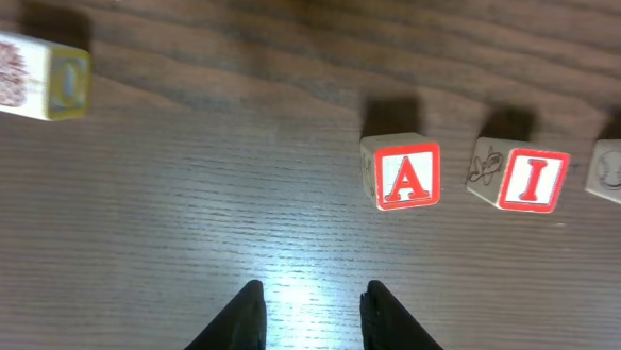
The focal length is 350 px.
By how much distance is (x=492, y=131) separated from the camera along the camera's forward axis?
0.183 m

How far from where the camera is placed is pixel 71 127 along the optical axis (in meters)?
0.167

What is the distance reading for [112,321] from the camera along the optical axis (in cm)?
19.6

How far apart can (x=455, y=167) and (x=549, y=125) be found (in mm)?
55

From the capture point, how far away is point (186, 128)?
0.171m

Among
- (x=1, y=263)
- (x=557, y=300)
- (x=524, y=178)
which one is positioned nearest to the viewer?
(x=524, y=178)

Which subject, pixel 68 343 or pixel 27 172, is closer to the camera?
pixel 27 172

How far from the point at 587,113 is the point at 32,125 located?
28.4 centimetres

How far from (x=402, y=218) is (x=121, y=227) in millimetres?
152

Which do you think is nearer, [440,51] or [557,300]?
[440,51]

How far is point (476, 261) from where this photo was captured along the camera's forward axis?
0.668ft

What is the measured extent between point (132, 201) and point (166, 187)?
0.064ft

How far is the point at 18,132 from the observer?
16.5 cm

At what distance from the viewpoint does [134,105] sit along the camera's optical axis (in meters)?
0.166

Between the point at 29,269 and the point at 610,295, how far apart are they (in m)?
0.347

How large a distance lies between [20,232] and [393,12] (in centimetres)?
22.0

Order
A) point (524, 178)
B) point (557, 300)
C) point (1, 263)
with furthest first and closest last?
1. point (557, 300)
2. point (1, 263)
3. point (524, 178)

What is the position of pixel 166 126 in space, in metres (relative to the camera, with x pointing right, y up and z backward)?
(-0.071, 0.024, -0.170)

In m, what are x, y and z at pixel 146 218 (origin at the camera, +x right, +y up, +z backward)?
(-0.087, -0.023, -0.182)

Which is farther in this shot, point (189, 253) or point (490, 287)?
point (490, 287)

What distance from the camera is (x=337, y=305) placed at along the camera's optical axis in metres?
0.204

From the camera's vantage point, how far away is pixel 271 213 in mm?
186

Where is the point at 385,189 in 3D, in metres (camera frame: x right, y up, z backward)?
(0.034, -0.007, -0.155)
